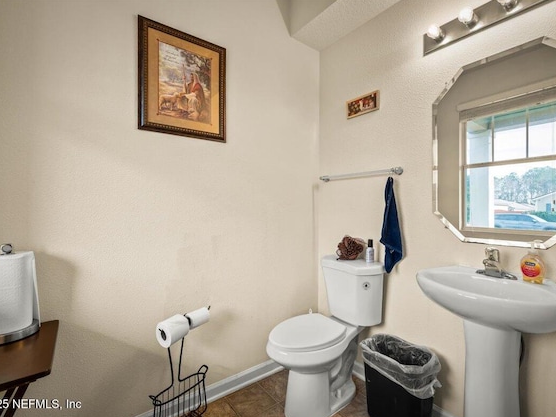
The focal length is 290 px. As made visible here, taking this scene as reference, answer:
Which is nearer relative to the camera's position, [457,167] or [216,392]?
[457,167]

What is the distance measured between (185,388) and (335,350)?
0.90 m

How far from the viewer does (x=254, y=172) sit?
6.46 feet

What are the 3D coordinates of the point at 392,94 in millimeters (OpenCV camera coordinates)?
(722, -715, 1783)

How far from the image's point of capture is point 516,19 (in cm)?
129

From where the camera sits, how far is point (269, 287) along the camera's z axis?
2.05 m

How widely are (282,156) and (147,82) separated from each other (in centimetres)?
95

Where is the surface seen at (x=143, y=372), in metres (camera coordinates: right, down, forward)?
(-0.72, 0.88, 1.58)

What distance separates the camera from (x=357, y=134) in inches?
78.9

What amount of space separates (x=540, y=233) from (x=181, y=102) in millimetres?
1911

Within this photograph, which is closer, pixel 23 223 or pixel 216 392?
pixel 23 223

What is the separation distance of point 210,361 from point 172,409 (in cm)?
30

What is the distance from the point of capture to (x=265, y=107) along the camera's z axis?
2024mm

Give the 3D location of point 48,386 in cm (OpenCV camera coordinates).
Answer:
(-103, 80, 134)

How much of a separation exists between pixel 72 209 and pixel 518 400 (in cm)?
215

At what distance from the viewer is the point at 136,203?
5.10 ft

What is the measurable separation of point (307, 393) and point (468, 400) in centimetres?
78

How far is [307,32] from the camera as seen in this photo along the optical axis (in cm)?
209

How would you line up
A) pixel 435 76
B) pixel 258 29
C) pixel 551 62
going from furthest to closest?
pixel 258 29 > pixel 435 76 > pixel 551 62

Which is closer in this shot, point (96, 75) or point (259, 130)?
point (96, 75)

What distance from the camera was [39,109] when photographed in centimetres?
133

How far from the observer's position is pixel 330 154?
2.21 metres

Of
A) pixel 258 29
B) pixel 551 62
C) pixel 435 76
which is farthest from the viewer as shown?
pixel 258 29
